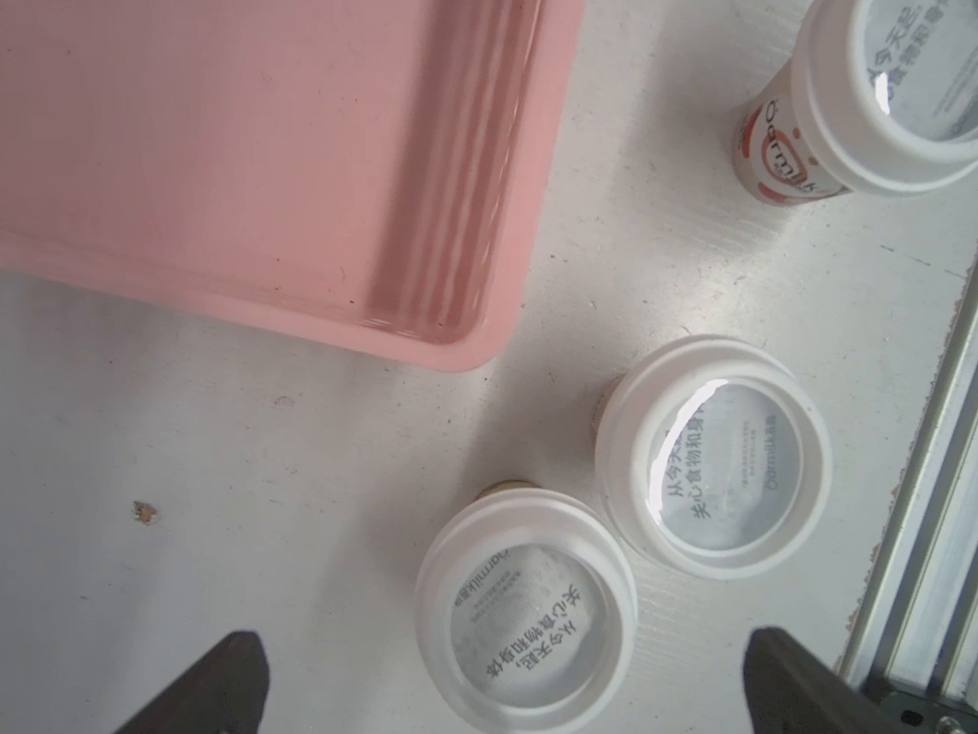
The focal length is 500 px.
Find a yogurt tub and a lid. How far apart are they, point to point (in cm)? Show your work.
Yogurt tub: pixel (908, 84), depth ≈ 15.1 cm
Lid: pixel (524, 576), depth ≈ 15.9 cm
Offset across the image ≈ 18.3 cm
Depth offset = 15.9 - 15.1 = 0.8 cm
Distance = √(offset across the image² + depth offset²) = √(18.3² + 0.8²) = 18.3 cm
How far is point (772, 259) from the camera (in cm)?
22.7
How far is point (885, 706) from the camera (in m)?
0.230
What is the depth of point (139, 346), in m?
0.217
